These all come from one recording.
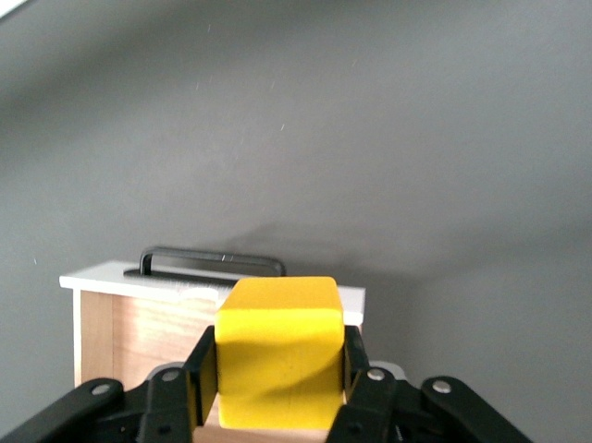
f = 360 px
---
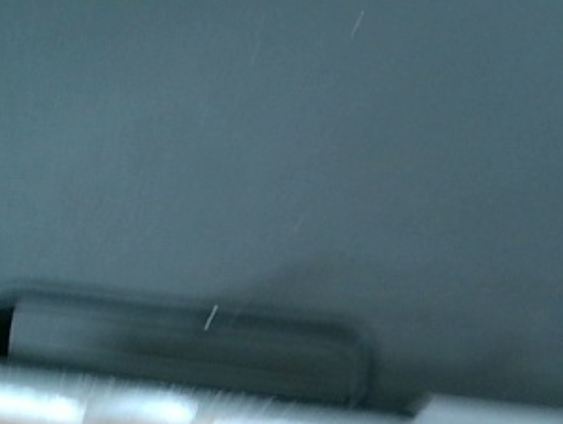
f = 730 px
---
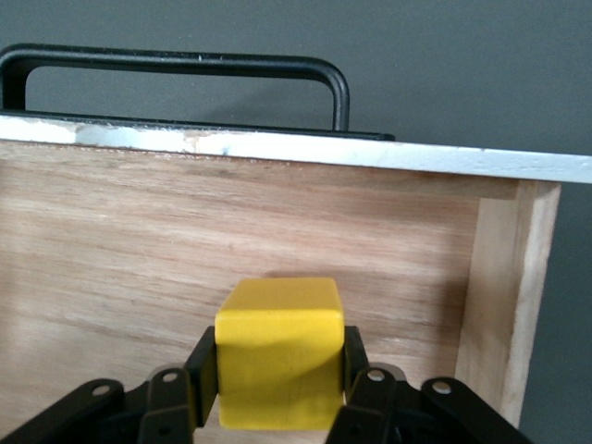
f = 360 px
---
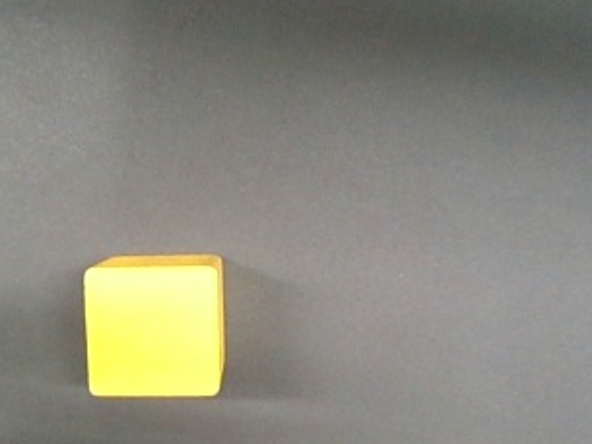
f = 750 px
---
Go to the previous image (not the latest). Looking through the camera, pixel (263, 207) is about 190 mm away.
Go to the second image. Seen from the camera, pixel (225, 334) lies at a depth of 424 mm.
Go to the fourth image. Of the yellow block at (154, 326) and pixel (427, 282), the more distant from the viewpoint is pixel (427, 282).
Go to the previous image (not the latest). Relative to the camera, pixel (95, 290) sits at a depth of 206 mm.
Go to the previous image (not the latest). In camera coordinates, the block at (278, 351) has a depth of 135 mm.
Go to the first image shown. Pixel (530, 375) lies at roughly 478 mm from the camera.
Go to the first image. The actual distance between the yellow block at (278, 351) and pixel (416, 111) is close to 388 mm.
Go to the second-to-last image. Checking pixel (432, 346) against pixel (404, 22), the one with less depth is pixel (432, 346).
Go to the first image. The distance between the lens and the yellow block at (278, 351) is 137 mm.
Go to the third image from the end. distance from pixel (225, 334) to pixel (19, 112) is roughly 176 mm
